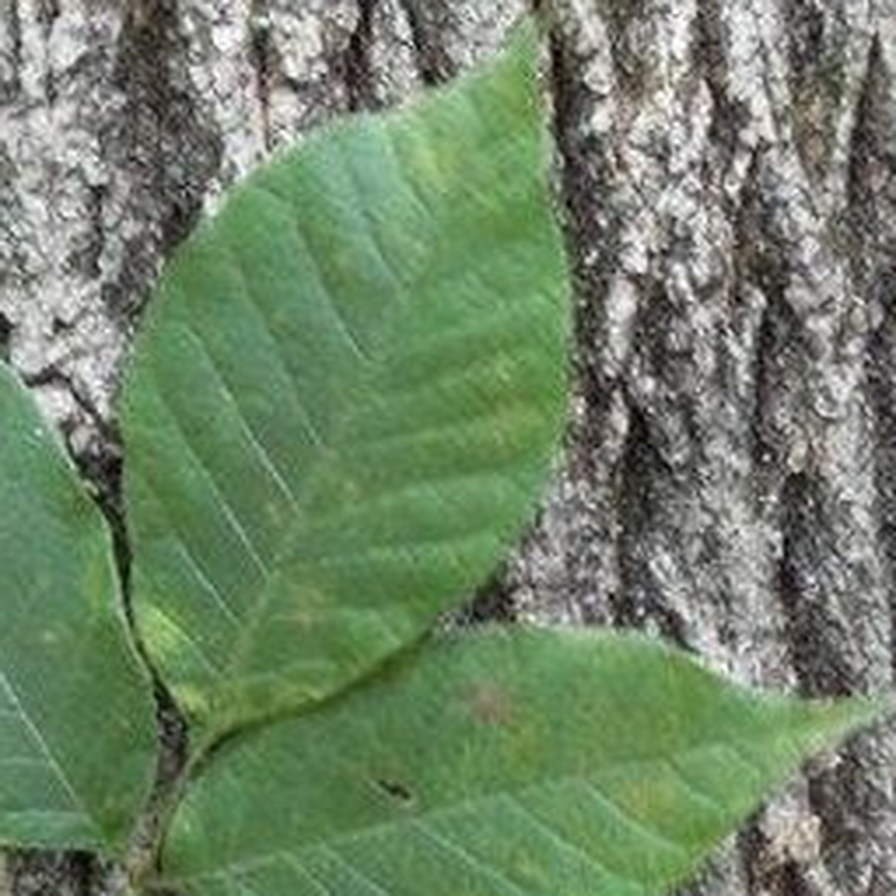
The distance between the lens and the spot at 292,859 is 21.2 inches.
Taking depth into account, the spot at 449,547 and the green leaflet at 481,803 are 1.7 inches apart.
The range from the camera to the green leaflet at 481,803 is 20.8 inches.
Looking through the camera, the spot at 82,313 is about 21.9 inches away.
